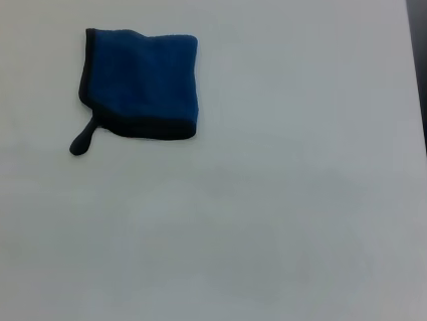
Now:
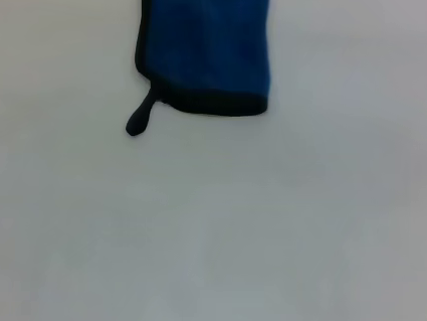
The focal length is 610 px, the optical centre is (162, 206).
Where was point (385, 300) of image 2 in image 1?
[302, 289]
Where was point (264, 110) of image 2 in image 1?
[193, 134]
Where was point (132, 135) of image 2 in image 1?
[75, 155]
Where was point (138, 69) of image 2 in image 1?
[81, 101]
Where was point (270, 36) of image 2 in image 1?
[197, 77]
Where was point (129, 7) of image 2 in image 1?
[74, 53]
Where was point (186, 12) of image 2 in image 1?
[124, 55]
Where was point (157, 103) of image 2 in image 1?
[98, 128]
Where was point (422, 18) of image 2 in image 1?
[322, 65]
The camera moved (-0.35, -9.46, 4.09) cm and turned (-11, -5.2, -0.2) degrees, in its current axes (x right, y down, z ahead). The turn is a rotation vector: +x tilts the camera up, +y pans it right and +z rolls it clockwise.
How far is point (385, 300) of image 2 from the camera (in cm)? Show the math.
Match in image 1: (302, 289)
Lens distortion: small
Without the rotation = (302, 289) rotated by (11, 5.2, 0.2) degrees = (360, 172)
Disparity in y = 172 - 300 = -128 px
Pixels from centre = 172 - 206 = -34 px
Depth = (focal length × move down - pixels from centre × move ahead) / disparity = (610 × (-9.46) - (-34) × 4.09) / (-128) = (-5770.6 - (-139.06)) / (-128) = -5631.54 / (-128) = 44.0 cm
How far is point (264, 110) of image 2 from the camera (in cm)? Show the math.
Match in image 1: (193, 134)
Lens distortion: small
Without the rotation = (193, 134) rotated by (11, 5.2, 0.2) degrees = (252, 10)
Disparity in y = 10 - 110 = -100 px
Pixels from centre = 10 - 206 = -196 px
Depth = (focal length × move down - pixels from centre × move ahead) / disparity = (610 × (-9.46) - (-196) × 4.09) / (-100) = (-5770.6 - (-801.64)) / (-100) = -4968.96 / (-100) = 49.7 cm
